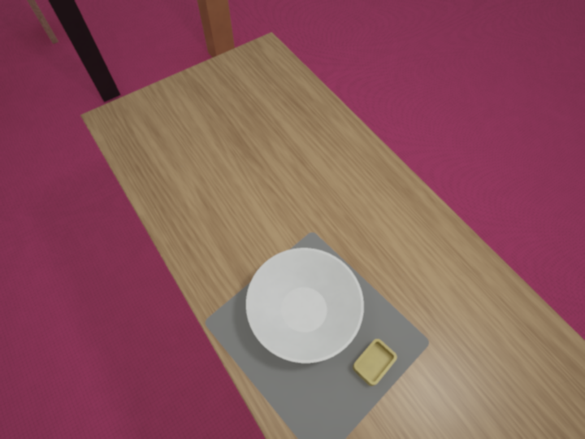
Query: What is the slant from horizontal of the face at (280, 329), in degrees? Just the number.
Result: 39
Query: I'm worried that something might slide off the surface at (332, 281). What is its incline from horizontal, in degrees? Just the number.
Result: 40
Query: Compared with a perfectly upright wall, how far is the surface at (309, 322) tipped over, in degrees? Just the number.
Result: 90
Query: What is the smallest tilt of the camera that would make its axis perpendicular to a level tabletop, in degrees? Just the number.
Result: 29
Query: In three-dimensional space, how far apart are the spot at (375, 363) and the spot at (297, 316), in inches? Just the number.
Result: 7
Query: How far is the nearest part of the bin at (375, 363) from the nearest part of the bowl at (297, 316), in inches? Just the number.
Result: 2
